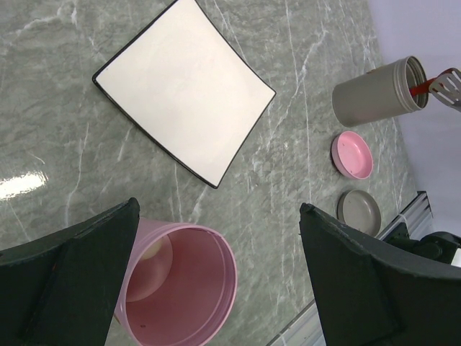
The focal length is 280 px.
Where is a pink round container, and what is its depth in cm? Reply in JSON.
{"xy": [351, 154], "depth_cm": 64.8}
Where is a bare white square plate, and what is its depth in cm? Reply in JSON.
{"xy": [178, 79], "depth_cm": 40.7}
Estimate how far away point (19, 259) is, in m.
0.073
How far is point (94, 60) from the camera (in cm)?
35.4
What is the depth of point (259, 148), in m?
0.499
